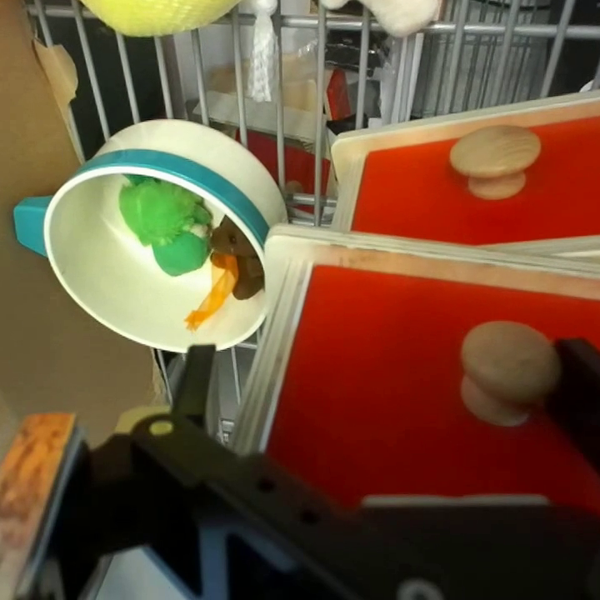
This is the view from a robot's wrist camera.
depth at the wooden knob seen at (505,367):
15.1 cm.
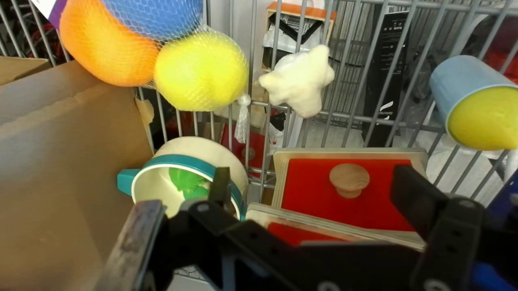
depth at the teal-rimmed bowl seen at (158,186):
36.5 cm.
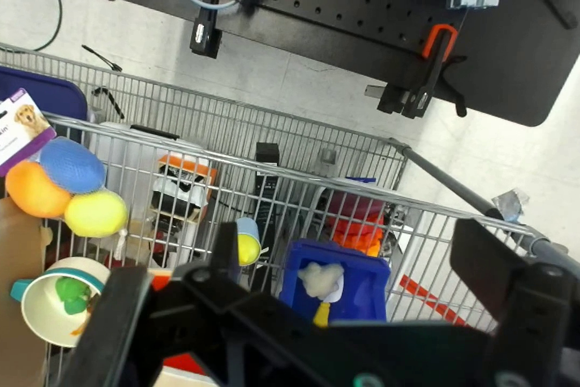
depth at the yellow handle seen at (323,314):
61.9 cm.
